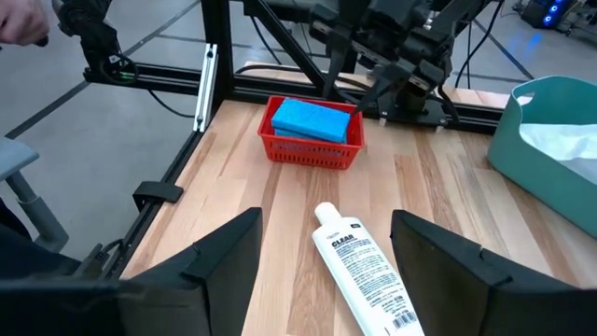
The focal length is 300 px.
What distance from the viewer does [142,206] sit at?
407mm

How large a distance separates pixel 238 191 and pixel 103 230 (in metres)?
1.222

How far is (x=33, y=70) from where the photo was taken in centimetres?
228.6

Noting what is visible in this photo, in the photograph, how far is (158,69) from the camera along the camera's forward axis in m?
0.625

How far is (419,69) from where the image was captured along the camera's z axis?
36.8 centimetres

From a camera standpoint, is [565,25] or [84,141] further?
[565,25]

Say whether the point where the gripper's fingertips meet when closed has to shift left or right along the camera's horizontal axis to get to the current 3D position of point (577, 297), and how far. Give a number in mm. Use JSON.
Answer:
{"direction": "right", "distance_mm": 28}

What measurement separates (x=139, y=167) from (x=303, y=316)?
1589 mm

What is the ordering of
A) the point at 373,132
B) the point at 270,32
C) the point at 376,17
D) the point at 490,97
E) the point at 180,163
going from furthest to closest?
the point at 490,97 > the point at 373,132 > the point at 270,32 > the point at 180,163 > the point at 376,17

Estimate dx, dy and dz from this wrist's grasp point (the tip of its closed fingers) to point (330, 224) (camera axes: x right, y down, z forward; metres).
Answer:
(0.027, 0.046, 0.248)

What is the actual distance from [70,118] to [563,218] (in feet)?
7.799

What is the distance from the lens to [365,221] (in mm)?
405

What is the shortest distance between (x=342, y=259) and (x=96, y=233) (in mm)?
1377

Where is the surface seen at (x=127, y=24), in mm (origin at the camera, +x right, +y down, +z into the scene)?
(-1749, -1483, 3071)

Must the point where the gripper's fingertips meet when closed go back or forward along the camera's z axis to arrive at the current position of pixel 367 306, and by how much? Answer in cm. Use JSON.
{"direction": "forward", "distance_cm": 18.0}

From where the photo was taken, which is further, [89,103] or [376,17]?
[89,103]

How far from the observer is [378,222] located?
40.5 cm

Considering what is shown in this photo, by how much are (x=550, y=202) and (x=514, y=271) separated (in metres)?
0.494

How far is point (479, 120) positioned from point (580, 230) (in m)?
0.243

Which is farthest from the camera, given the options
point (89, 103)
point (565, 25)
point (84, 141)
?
point (565, 25)

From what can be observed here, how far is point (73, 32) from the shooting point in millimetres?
534

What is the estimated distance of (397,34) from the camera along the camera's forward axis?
363mm

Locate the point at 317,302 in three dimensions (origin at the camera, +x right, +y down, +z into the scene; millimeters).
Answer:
(20, 141, 320)

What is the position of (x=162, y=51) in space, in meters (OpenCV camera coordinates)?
(-1.210, -1.053, 2.686)

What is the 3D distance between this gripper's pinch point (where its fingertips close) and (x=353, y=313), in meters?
0.248

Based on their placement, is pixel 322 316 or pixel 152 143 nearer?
pixel 322 316

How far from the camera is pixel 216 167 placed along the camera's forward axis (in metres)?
0.458
